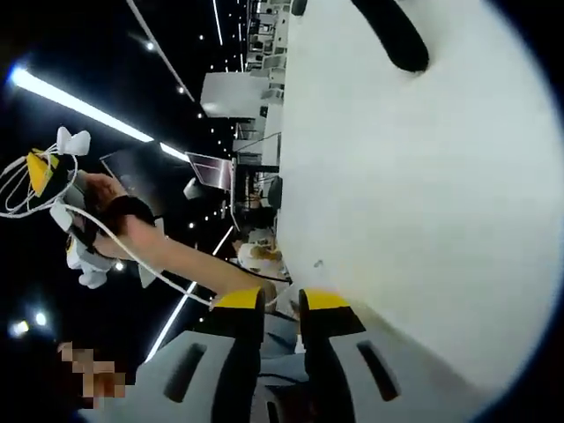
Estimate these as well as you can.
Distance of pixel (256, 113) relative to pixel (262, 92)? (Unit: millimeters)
733 mm
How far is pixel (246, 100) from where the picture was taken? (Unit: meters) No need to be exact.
3.84 m
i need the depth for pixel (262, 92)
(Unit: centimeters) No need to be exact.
377 cm
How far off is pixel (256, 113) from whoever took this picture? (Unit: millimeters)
4437 mm
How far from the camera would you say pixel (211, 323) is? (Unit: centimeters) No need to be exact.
7 cm
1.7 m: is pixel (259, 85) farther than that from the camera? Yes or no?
yes
